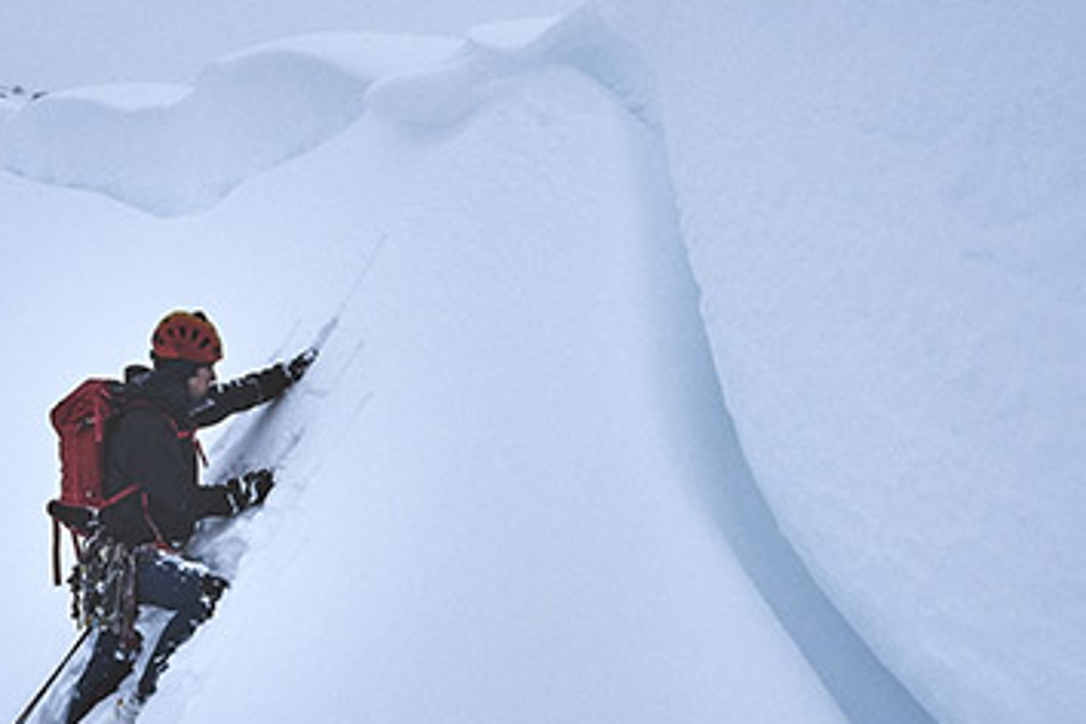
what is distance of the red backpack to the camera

approx. 3.67 m

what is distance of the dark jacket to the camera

approx. 3.61 m

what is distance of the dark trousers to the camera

approx. 3.63 m

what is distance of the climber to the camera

approx. 3.62 m

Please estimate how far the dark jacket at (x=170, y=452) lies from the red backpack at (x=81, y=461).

approx. 0.36 m

